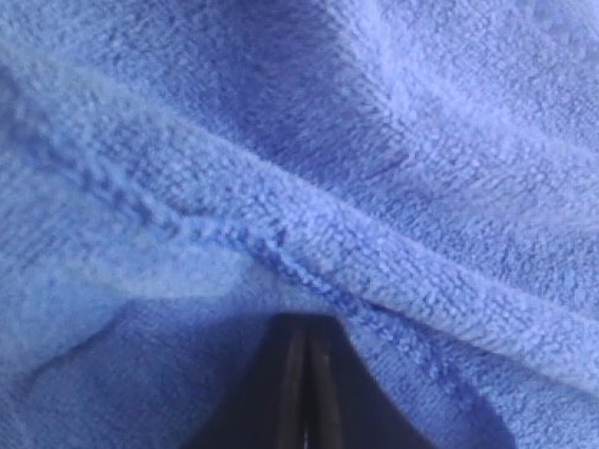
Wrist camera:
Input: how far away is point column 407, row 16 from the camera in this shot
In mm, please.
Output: 112 mm
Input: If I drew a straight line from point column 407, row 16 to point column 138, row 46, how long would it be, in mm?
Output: 50 mm
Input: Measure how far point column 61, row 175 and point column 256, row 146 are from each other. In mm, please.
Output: 34 mm
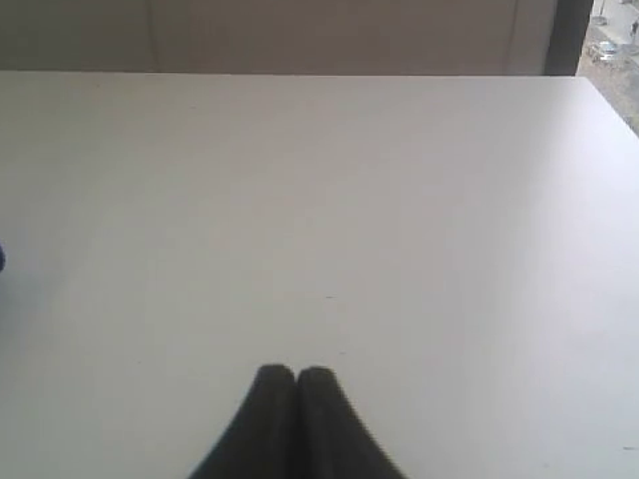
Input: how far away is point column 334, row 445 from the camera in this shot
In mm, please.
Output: 88 mm
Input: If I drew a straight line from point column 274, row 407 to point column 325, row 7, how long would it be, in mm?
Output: 920 mm
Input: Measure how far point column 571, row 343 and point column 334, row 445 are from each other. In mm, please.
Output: 327 mm
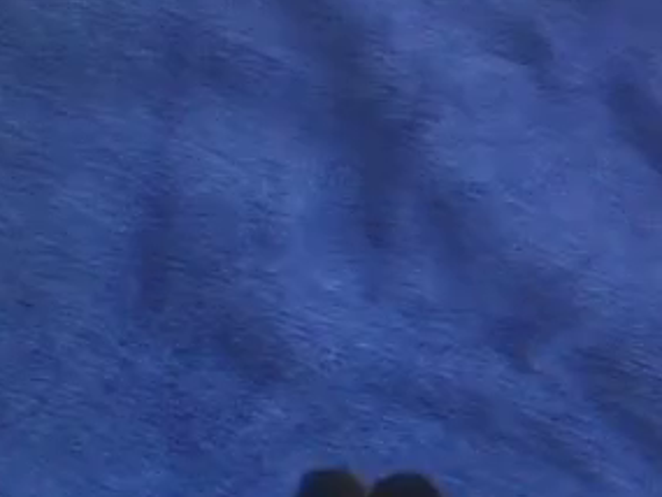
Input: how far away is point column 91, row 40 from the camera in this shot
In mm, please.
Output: 194 mm
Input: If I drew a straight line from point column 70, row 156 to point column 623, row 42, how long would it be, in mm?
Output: 97 mm
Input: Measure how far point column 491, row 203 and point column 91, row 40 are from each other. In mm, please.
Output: 73 mm
